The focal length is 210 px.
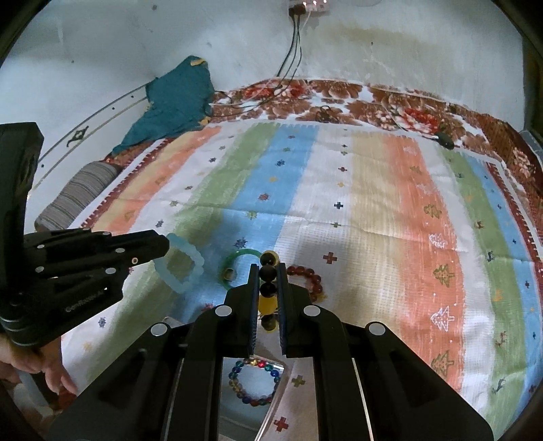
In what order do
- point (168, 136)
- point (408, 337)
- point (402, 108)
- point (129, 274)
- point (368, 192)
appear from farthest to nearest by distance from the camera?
point (168, 136) → point (402, 108) → point (368, 192) → point (129, 274) → point (408, 337)

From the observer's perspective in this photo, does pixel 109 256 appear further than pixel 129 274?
No

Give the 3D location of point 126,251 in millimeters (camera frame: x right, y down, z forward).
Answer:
(-99, 20, 117)

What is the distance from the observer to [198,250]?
13.20 inches

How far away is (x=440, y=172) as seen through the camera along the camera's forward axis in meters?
0.39

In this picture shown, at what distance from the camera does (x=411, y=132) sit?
51.9 centimetres

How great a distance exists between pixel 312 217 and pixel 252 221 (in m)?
0.10

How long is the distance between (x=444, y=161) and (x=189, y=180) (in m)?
0.69

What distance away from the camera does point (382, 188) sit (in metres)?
0.37

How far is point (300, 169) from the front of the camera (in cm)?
44.5

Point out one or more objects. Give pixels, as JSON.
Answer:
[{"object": "yellow-black bracelet", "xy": [267, 288]}]

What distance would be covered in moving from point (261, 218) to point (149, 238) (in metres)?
0.23

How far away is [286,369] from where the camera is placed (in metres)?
0.20

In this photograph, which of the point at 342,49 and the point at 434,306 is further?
the point at 342,49

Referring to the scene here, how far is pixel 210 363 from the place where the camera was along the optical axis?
0.05m

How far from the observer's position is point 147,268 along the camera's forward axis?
31.6cm

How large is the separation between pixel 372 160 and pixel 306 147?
0.17 metres

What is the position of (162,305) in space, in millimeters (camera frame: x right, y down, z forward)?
(-163, 127, 266)
